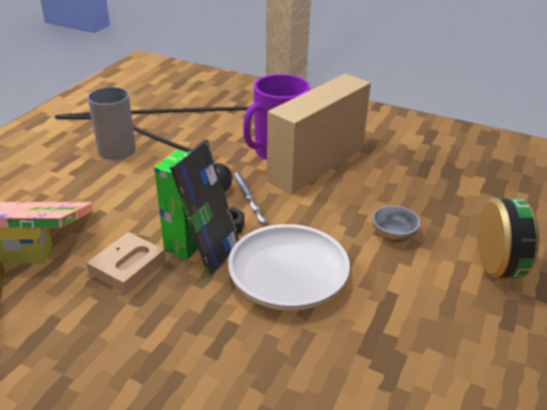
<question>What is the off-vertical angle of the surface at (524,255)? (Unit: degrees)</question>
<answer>~14°.</answer>
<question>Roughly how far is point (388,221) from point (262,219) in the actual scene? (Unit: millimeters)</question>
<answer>~151 millimetres.</answer>
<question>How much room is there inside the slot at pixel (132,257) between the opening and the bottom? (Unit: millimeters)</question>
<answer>~8 millimetres.</answer>
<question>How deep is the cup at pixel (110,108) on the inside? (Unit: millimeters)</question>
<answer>~80 millimetres.</answer>
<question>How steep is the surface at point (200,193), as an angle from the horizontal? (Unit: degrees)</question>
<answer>~74°.</answer>
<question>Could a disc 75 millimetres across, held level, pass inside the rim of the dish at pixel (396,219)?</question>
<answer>Nope.</answer>
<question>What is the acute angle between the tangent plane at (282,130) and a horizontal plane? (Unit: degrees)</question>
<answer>~90°.</answer>
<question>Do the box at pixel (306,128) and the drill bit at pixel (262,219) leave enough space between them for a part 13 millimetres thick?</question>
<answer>Yep.</answer>
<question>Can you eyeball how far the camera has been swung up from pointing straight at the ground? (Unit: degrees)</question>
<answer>~54°.</answer>
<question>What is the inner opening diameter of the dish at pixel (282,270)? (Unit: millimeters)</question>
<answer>~119 millimetres.</answer>
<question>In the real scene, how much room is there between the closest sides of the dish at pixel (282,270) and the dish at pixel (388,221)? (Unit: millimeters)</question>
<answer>~56 millimetres.</answer>
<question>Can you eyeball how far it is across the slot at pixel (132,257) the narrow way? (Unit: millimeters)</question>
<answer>~18 millimetres.</answer>
